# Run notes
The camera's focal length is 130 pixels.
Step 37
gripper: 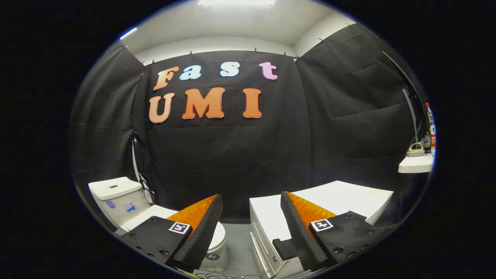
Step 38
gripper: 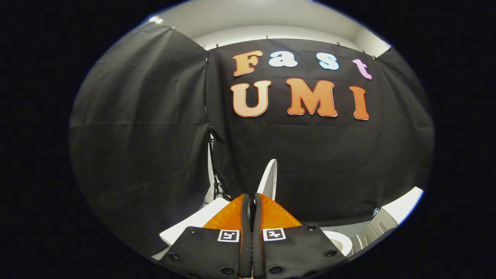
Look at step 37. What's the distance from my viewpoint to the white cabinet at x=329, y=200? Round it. 37 centimetres
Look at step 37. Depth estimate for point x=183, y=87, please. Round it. 98 centimetres
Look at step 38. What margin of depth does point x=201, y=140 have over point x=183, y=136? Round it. 18 centimetres
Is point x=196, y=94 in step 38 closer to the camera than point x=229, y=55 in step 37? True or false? true
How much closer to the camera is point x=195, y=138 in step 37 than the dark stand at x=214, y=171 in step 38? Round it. 17 centimetres
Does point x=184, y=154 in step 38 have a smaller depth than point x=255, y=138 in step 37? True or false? true
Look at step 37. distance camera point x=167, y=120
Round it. 98 centimetres
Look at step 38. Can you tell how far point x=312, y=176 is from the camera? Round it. 87 centimetres
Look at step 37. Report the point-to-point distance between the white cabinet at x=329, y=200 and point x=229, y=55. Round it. 162 centimetres
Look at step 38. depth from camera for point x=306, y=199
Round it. 91 centimetres
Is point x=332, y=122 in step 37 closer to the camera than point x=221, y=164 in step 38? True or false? true
